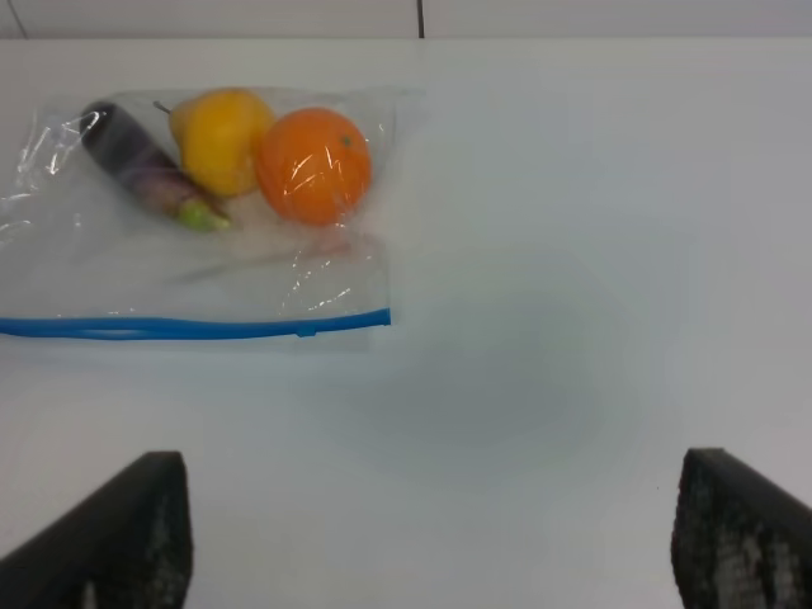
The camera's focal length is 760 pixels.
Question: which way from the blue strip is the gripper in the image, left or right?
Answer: Right.

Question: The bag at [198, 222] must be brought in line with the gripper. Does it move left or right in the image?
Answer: Right.

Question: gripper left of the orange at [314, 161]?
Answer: No.

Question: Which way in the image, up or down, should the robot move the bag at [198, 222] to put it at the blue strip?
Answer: Down.

